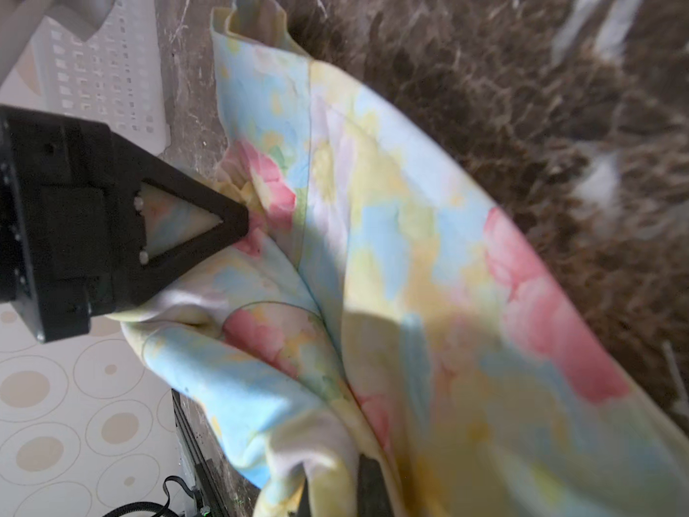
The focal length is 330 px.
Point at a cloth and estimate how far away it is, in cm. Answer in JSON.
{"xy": [381, 329], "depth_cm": 11.2}
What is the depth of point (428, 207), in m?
0.097
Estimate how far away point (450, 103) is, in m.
0.094
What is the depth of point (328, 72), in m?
0.116
